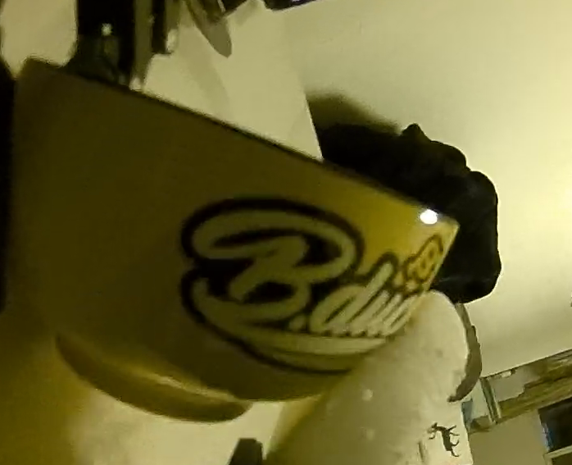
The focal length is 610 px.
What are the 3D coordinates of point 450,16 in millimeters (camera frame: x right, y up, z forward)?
(336, 457, 1191)

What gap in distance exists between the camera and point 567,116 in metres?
1.558

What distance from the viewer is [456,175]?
48.81 inches

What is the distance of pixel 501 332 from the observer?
10.873ft

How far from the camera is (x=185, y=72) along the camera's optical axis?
0.383m

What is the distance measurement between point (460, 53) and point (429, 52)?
0.074 meters

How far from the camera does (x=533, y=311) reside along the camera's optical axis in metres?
3.102

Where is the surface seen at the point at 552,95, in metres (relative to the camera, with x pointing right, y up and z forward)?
(0.689, 0.373, 1.465)

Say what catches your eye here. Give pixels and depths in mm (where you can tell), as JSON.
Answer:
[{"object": "white folded towel", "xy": [344, 440]}, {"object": "stand", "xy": [211, 5], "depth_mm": 453}]

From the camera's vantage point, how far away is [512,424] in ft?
13.938

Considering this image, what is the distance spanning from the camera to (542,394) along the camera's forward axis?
4198 mm

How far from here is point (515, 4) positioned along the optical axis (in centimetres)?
117.1
